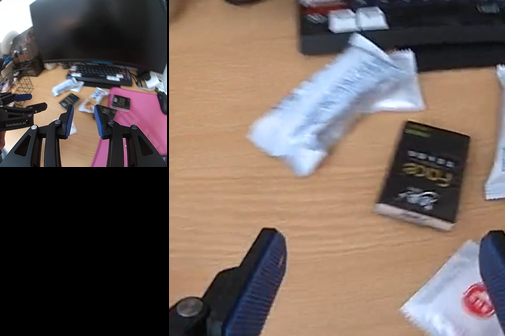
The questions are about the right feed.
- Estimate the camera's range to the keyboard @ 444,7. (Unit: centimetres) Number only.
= 31.1
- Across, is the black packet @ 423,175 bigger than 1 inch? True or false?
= true
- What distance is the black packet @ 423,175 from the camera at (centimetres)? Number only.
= 21.6
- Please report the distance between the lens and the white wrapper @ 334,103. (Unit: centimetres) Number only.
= 23.8
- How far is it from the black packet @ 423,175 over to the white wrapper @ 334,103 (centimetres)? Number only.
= 7.5
